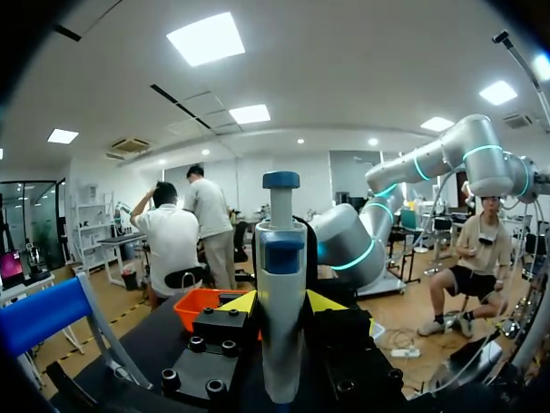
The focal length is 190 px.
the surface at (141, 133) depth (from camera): 9.2 feet
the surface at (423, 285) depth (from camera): 6.0 feet
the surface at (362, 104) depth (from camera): 8.6 feet
